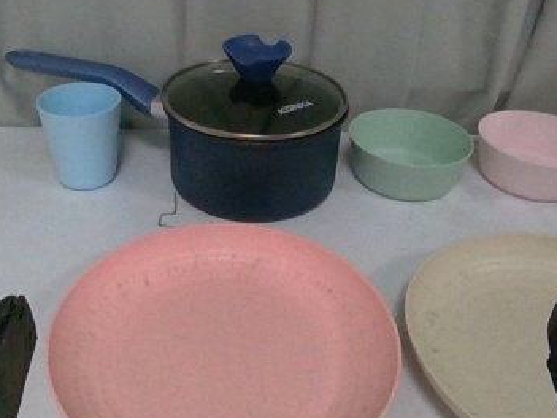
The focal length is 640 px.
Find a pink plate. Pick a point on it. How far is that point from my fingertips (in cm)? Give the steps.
Where the fingertips would meet: pixel (275, 301), depth ≈ 10.2 cm
Pink plate: pixel (226, 353), depth ≈ 43.4 cm
Ahead = object depth − fingertip depth = 43.4 − 10.2 = 33.2 cm
Right of the fingertips ≈ -0.5 cm
Down from the fingertips ≈ 10.5 cm
Distance = √(ahead² + right² + down²) = √(33.2² + (-0.5)² + 10.5²) = 34.8 cm
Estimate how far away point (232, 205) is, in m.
0.560
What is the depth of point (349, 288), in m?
0.472
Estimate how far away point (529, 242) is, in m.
0.491
